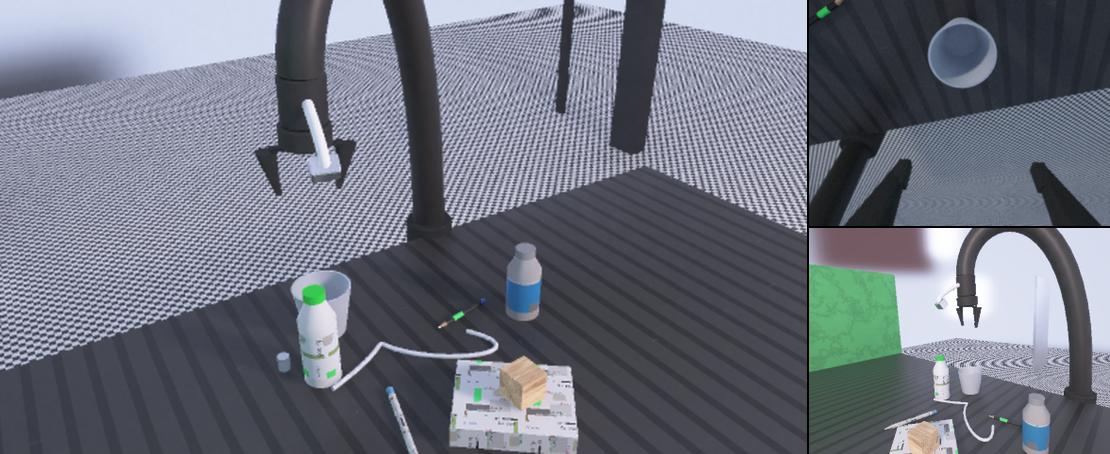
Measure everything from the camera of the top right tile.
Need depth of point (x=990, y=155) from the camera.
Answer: About 167.4 centimetres
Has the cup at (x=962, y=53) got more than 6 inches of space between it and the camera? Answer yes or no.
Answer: Yes
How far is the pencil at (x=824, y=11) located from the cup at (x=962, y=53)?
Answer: About 21.4 centimetres
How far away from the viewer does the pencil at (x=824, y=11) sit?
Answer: About 26.4 centimetres
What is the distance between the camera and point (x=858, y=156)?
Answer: About 40.3 centimetres
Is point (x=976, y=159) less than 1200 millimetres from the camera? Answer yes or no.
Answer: No
